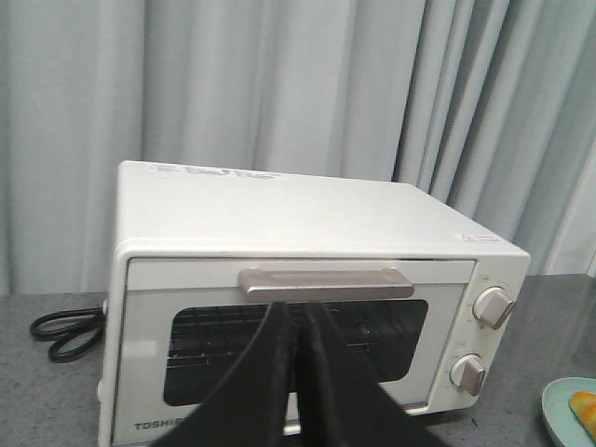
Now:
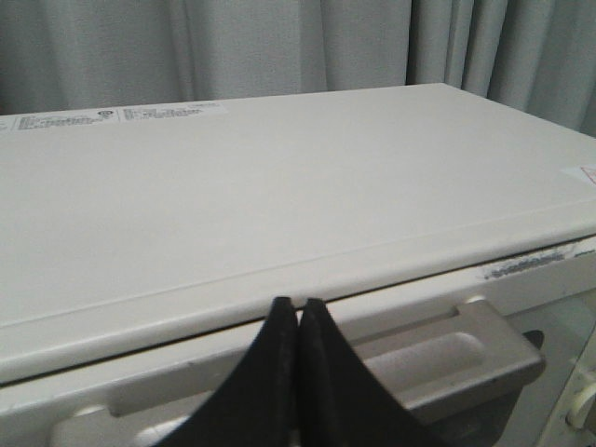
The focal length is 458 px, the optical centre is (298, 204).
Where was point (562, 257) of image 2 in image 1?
[436, 263]
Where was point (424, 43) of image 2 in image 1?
[406, 155]
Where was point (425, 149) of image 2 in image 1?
[389, 214]
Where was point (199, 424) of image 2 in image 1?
on the gripper
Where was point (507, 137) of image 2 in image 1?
[433, 215]
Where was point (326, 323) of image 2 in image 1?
on the gripper
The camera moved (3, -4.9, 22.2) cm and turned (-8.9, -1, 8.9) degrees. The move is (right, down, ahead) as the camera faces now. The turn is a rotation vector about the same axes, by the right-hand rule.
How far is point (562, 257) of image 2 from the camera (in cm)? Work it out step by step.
In image 1: (436, 263)
Lens distortion: small
Without the rotation = (436, 263) rotated by (8.9, 1, -8.9) degrees = (446, 169)
Parallax in x = 446 - 562 = -116 px
Pixels from centre = 446 - 298 = 148 px
Depth = (focal length * move right - pixels from centre * move ahead) / parallax = (458 * 3 - 148 * 22.2) / (-116) = (1374 - 3285.6) / (-116) = -1911.6 / (-116) = 16.5 cm
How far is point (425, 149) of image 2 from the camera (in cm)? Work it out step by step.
In image 1: (389, 214)
Lens distortion: small
Without the rotation = (389, 214) rotated by (8.9, 1, -8.9) degrees = (393, 128)
Parallax in x = 393 - 425 = -32 px
Pixels from centre = 393 - 298 = 95 px
Depth = (focal length * move right - pixels from centre * move ahead) / parallax = (458 * 3 - 95 * 22.2) / (-32) = (1374 - 2109) / (-32) = -735 / (-32) = 23.0 cm
